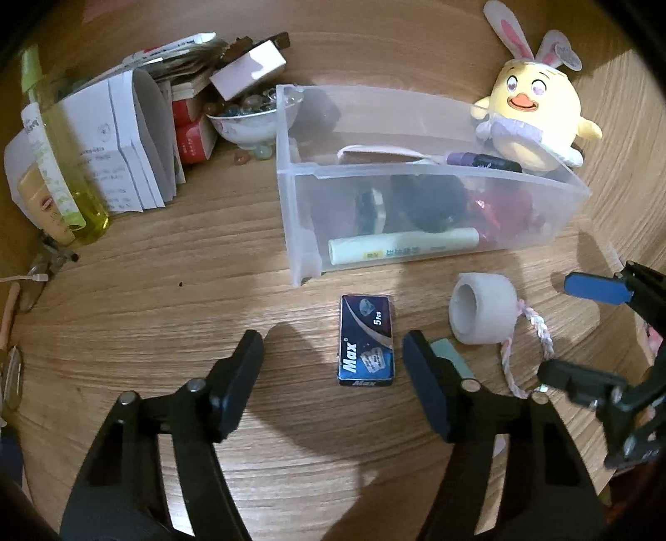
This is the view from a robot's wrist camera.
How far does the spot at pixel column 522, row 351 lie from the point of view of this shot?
~125 millimeters
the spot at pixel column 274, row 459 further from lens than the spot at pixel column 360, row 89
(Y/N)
N
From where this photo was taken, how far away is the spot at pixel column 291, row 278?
~147 millimeters
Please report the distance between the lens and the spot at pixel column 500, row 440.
~91 millimeters
